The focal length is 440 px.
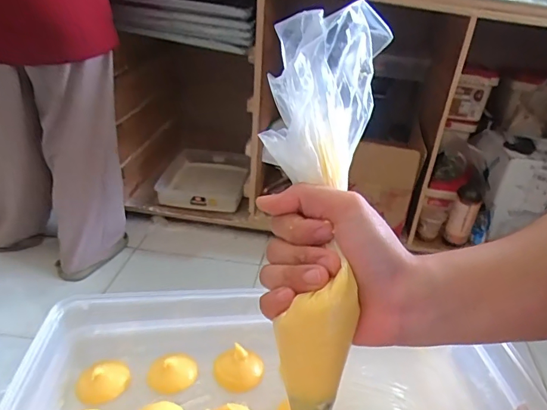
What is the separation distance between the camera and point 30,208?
1.29 metres

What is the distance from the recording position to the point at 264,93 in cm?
127.9

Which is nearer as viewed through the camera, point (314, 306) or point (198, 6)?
point (314, 306)

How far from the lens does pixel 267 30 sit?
1.08 m

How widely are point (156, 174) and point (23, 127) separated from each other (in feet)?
1.75

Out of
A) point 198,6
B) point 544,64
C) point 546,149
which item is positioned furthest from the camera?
point 544,64

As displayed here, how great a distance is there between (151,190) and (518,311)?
1.33 m

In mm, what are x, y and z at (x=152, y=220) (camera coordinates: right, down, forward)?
(-386, 54, 1466)

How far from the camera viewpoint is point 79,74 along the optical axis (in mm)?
1023

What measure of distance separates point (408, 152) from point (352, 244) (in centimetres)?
102.5

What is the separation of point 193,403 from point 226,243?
3.682 ft

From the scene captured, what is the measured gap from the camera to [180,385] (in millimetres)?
354

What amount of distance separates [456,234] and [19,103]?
1.21m

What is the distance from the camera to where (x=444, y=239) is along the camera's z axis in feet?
4.39

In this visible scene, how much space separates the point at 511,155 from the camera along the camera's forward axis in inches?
49.91

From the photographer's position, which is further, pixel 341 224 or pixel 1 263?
pixel 1 263

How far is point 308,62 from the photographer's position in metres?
0.27

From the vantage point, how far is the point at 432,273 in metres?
0.24

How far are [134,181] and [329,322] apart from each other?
131.2cm

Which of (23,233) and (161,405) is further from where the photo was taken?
(23,233)

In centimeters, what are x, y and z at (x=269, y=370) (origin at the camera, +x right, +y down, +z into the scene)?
(-0.3, 14.6, 37.7)

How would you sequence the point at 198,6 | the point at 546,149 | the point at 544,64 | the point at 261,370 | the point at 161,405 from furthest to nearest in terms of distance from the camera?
1. the point at 544,64
2. the point at 546,149
3. the point at 198,6
4. the point at 261,370
5. the point at 161,405

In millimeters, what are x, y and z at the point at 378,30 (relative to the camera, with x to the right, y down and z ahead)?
(71, -117, 296)
